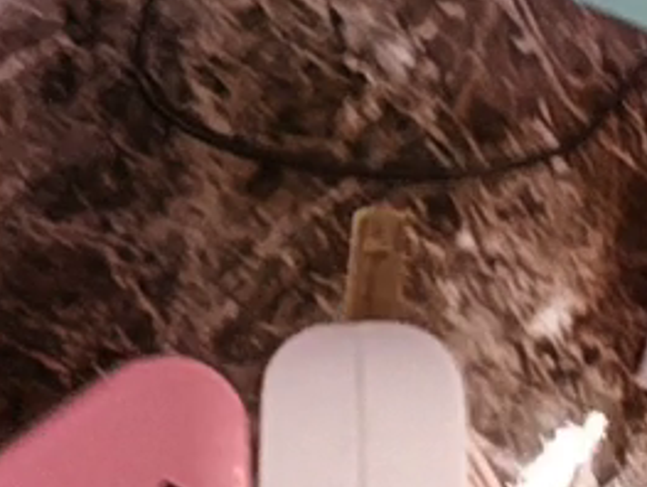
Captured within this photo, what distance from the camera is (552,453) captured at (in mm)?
207

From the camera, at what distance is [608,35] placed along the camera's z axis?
23.6cm

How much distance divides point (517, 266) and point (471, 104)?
0.04 m

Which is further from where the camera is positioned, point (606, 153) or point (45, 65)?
point (606, 153)

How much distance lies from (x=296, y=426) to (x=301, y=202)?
14.2 cm

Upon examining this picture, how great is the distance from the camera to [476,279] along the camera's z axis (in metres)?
0.21

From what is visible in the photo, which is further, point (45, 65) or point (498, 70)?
point (498, 70)

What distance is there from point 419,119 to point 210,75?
0.181ft

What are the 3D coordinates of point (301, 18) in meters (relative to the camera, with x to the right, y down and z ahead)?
(-0.006, -0.059, 0.216)

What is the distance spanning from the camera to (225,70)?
0.21 m

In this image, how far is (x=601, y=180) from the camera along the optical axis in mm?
226

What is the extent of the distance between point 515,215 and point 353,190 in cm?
4.4

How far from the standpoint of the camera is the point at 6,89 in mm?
196

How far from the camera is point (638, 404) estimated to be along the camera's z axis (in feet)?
0.70

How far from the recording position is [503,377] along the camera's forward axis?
0.21 meters

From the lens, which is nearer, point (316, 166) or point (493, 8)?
point (316, 166)

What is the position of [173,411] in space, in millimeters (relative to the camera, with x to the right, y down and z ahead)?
(-29, 33, 161)

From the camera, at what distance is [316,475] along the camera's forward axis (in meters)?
0.07

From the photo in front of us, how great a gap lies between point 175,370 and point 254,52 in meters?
0.09

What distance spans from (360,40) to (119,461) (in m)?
0.12

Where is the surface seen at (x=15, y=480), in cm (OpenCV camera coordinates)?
(-5.7, 4.5, 14.7)
